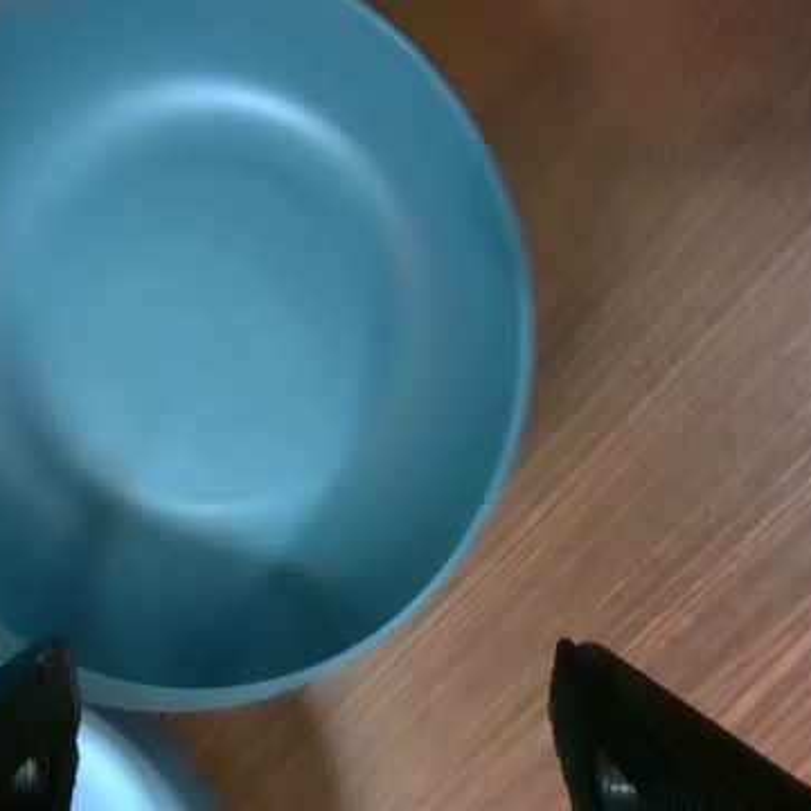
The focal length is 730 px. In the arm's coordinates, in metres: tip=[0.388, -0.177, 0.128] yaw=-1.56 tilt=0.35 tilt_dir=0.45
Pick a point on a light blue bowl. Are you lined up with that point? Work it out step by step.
Light blue bowl: pixel (183, 289)
Spot straight below the gripper: (400, 469)
Offset right in the image ≈ -0.072 m
Offset up in the image ≈ 0.054 m
Image right, in the arm's axes = (cos(yaw), sin(yaw)) = (cos(-1.56), sin(-1.56)) = (0.011, -1.000)
Image up, in the arm's axes = (-sin(yaw), cos(yaw)) = (1.000, 0.011)
Move = offset right * image right + offset up * image up = -0.072 * (0.011, -1.000) + 0.054 * (1.000, 0.011) = (0.053, 0.073) m
Target = tip + move = (0.388, -0.177) + (0.053, 0.073) = (0.441, -0.104) m
Distance to move = sqrt(0.053^2 + 0.073^2) = 0.090 m
Lined up (within 0.02 m)? 0.090 >= 0.02, so no
